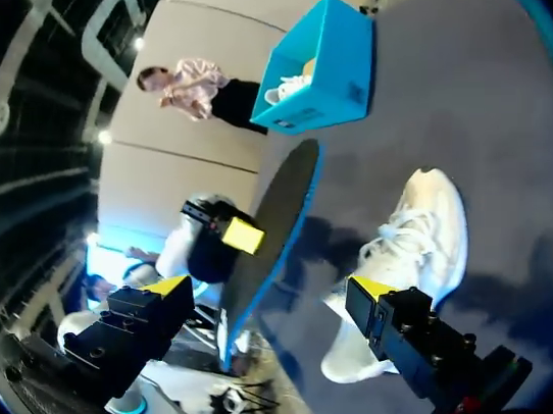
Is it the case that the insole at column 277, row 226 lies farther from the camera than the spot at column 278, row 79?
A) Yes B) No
B
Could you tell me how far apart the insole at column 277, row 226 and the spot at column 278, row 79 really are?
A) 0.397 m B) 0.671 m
B
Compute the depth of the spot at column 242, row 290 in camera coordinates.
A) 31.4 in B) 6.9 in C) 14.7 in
B
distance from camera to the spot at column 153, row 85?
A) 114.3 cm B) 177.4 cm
A
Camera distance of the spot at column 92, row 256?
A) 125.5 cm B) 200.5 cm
A
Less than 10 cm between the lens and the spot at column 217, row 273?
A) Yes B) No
B
